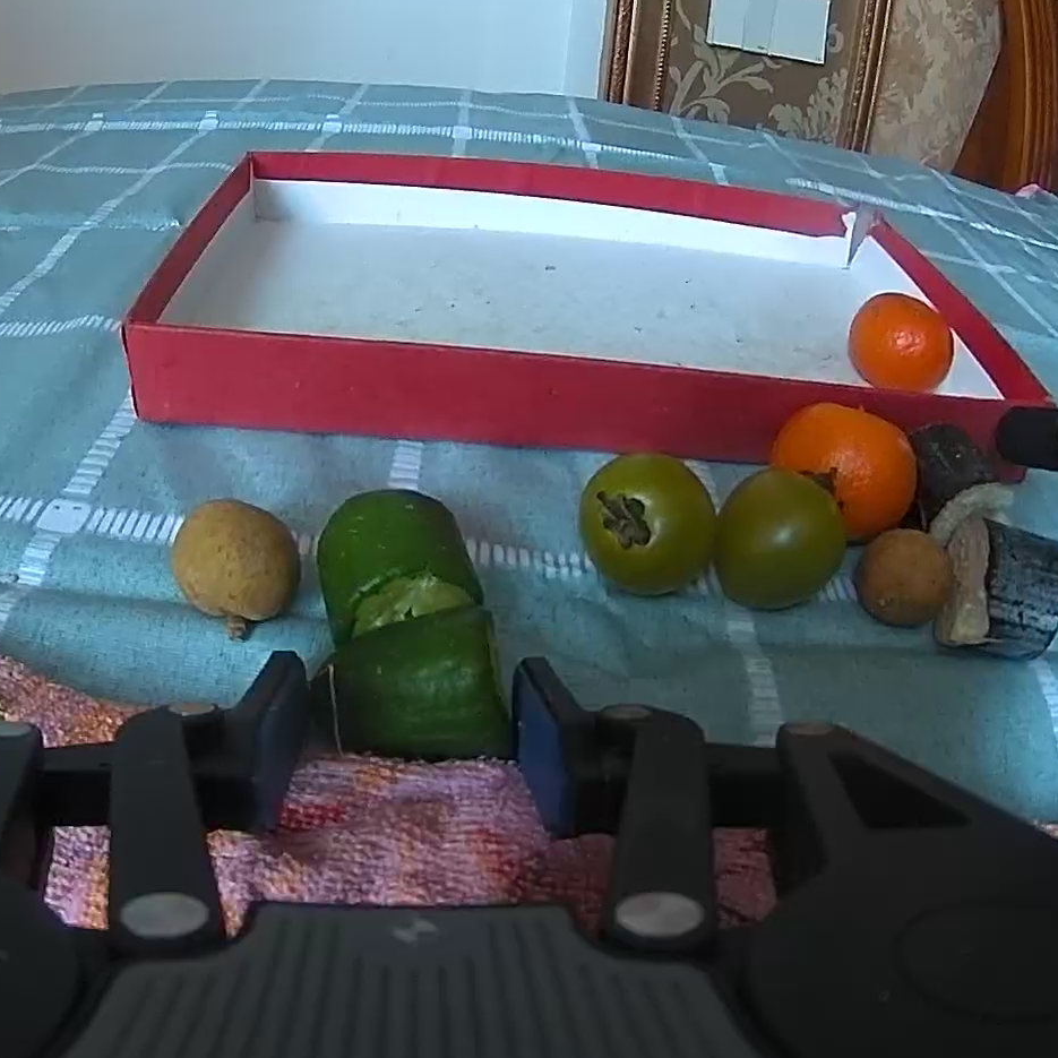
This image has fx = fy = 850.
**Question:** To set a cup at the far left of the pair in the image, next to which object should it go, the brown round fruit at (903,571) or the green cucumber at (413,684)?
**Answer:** the green cucumber

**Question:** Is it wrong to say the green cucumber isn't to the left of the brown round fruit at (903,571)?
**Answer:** yes

